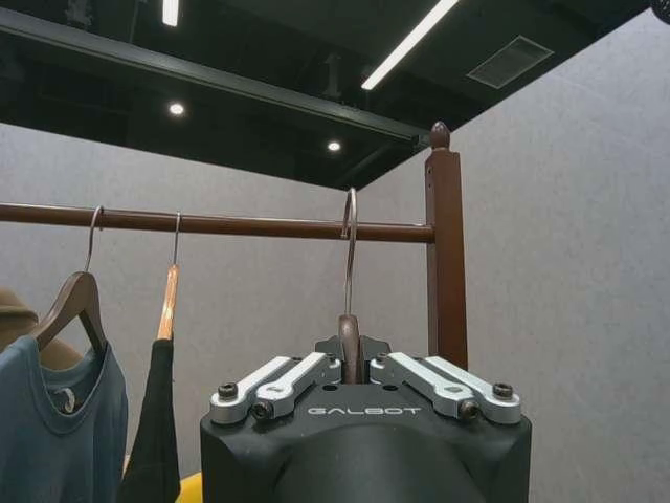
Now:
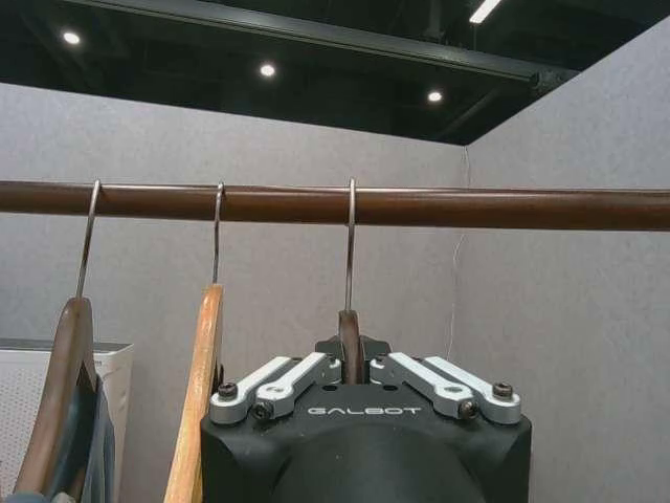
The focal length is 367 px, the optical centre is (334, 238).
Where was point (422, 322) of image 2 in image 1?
[306, 330]
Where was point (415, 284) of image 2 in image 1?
[300, 299]
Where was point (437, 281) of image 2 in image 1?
[317, 296]
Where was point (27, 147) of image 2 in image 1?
out of view
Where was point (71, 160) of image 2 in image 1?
out of view
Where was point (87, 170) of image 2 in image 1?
out of view
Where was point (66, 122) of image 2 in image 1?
out of view
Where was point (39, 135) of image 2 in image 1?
out of view
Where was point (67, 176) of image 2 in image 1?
out of view
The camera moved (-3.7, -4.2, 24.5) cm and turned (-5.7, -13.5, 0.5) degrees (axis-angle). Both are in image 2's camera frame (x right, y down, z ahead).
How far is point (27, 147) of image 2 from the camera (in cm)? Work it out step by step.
Match in image 1: out of view, so can't triangulate
Depth: about 143.8 cm
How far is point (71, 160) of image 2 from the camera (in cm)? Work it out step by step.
Match in image 1: out of view, so can't triangulate
Depth: about 151.6 cm
